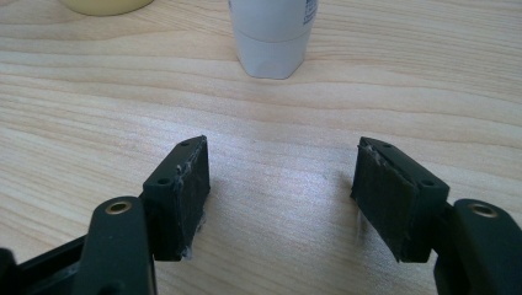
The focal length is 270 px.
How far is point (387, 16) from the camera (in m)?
0.16
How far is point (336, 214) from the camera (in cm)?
10.4
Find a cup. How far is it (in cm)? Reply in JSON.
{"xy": [272, 22], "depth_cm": 10.6}
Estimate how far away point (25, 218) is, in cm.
10.2
